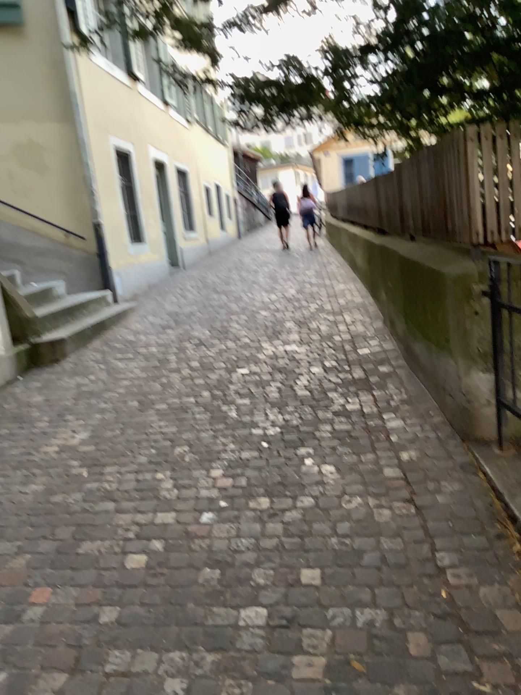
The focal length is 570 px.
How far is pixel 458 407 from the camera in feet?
10.3

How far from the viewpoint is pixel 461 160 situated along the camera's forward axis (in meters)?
2.94

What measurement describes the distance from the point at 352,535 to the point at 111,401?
2338 mm

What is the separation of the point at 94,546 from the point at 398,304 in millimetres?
2704

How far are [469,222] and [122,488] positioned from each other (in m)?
2.22

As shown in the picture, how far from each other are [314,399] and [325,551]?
165 centimetres

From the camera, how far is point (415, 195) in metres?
3.88

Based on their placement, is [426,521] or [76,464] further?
[76,464]

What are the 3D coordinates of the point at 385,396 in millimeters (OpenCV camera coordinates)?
(812, 334, 3773)

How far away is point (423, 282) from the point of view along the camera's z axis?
355 cm

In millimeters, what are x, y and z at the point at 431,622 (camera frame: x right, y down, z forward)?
(555, 903, 1879)

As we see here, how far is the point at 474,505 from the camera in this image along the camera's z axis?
8.12 ft

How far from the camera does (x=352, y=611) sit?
77.2 inches

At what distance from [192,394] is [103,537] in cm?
176

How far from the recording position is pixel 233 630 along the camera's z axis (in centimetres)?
192

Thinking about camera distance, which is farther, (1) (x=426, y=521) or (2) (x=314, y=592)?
(1) (x=426, y=521)

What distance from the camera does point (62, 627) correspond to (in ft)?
6.55

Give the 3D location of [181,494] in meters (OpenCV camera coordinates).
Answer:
(-0.39, 0.72, 2.80)

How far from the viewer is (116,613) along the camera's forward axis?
2039mm

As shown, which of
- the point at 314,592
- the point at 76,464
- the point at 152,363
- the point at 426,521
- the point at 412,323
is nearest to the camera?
the point at 314,592

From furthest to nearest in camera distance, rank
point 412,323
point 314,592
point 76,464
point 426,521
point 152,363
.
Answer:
1. point 152,363
2. point 412,323
3. point 76,464
4. point 426,521
5. point 314,592

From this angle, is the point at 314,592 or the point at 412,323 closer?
the point at 314,592

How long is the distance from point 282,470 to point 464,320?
47.9 inches
